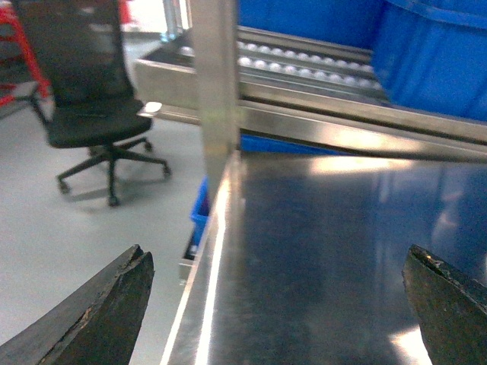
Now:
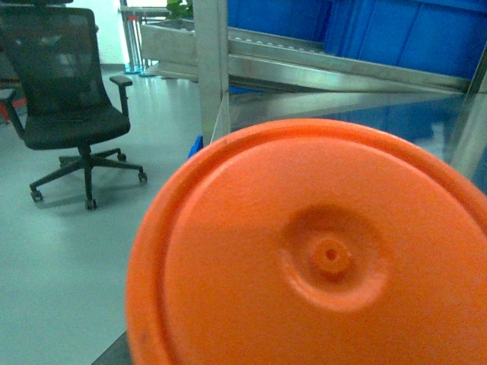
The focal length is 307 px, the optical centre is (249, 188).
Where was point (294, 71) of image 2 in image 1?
[325, 128]
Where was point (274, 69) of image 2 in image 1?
[299, 125]
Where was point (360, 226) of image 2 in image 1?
out of view
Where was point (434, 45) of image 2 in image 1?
out of view
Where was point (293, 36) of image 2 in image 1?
[334, 42]
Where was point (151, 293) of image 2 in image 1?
out of view
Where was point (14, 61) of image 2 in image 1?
[38, 51]
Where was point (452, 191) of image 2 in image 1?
out of view
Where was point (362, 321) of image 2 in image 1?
out of view
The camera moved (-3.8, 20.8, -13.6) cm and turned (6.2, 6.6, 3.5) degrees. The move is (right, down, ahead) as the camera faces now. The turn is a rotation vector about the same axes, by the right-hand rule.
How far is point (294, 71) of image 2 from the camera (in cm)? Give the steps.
Match in image 1: (325, 128)
Lens distortion: small
Without the rotation = (325, 128) rotated by (-6.2, -6.6, -3.5) degrees = (285, 160)
Shift in y = 160 - 71 = 89 px
Pixels from centre = 160 - 188 = -28 px
Depth = (focal length × move down - pixels from centre × move ahead) / shift = (307 × 20.8 - (-28) × (-13.6)) / 89 = (6385.6 - 380.8) / 89 = 6004.8 / 89 = 67.5 cm
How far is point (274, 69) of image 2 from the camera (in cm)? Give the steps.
Match in image 1: (299, 125)
Lens distortion: small
Without the rotation = (299, 125) rotated by (-6.2, -6.6, -3.5) degrees = (260, 158)
Shift in y = 158 - 69 = 89 px
Pixels from centre = 158 - 188 = -30 px
Depth = (focal length × move down - pixels from centre × move ahead) / shift = (307 × 20.8 - (-30) × (-13.6)) / 89 = (6385.6 - 408) / 89 = 5977.6 / 89 = 67.2 cm
